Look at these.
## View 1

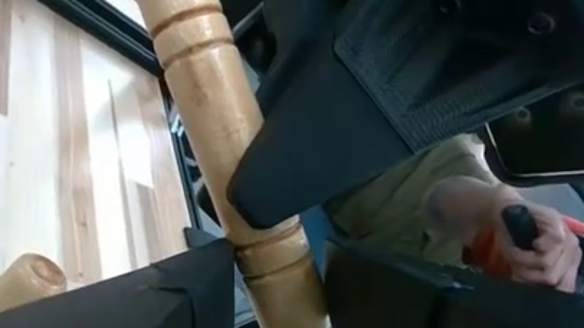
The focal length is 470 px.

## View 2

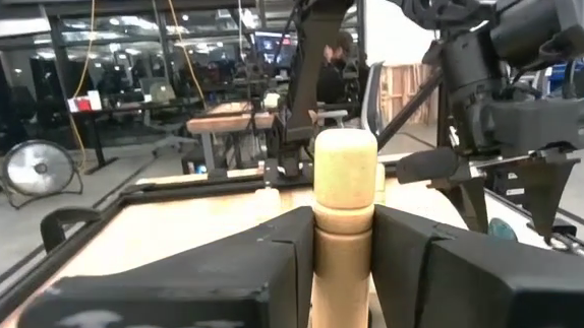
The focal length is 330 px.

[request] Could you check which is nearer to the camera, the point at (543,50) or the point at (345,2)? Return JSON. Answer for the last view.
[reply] {"value": "point at (543,50)"}
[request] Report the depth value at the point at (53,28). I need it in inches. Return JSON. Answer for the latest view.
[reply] {"value_in": 164.5}
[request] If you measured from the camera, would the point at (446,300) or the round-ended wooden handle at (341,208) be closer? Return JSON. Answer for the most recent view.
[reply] {"value": "point at (446,300)"}
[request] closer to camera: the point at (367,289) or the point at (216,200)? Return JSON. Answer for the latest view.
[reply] {"value": "point at (367,289)"}
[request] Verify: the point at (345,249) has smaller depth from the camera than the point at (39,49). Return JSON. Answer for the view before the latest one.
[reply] {"value": true}
